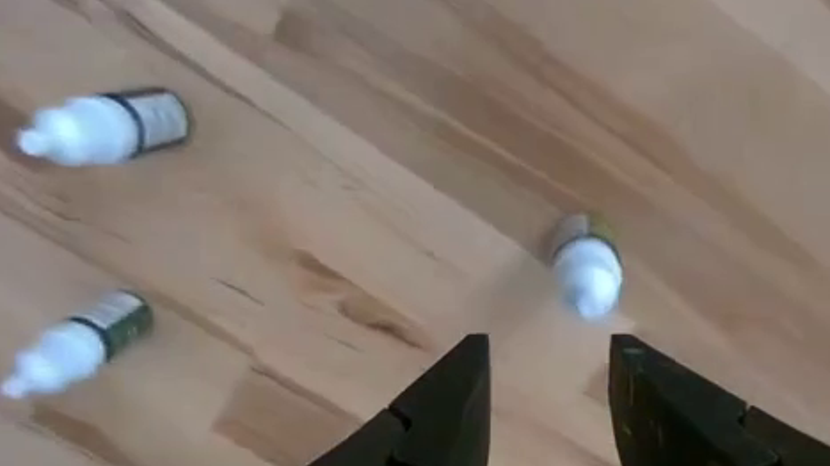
Query: To lose sight of the white-capped bottle near 587,262 as quickly as possible by panning, which way should the camera go, right or left?
Options: right | left
Result: left
Query: Which side of the white cap near 66,356, left or right from the camera's view, can a gripper come in from sideways with no risk of bumping the white-capped bottle near 587,262?
Options: right | left
Result: left
Query: Would nudging the camera rightward bring the white cap near 66,356 closer to the middle of the view?
Options: yes | no
Result: no
